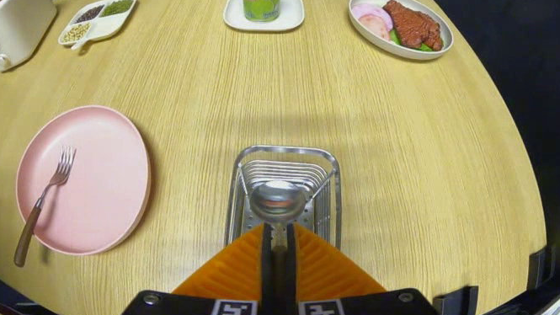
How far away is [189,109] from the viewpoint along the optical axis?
1.068 feet

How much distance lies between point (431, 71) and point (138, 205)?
0.455 metres

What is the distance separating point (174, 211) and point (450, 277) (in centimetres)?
30.8

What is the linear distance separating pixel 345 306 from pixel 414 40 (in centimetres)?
43.9

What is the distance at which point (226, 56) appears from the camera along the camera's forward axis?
1.210 feet

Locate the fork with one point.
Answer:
(26, 235)

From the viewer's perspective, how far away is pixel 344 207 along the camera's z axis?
0.276m

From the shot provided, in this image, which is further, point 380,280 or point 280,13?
point 280,13

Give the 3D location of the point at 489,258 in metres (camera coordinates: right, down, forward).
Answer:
(0.249, 0.155, 0.240)

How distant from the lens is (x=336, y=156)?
0.994ft

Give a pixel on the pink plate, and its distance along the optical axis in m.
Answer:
(104, 198), 0.262 m

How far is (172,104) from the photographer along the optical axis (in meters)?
0.328

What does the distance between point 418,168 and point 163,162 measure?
29.3cm

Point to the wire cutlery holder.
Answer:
[286, 169]

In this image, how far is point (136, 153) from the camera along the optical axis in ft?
0.921

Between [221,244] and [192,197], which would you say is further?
[192,197]

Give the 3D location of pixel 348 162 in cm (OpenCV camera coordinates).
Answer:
(7.5, 0.7, 30.0)

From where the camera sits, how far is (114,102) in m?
0.324

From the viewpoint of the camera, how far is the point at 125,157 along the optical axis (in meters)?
0.282

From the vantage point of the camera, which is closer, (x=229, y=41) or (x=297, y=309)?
(x=297, y=309)
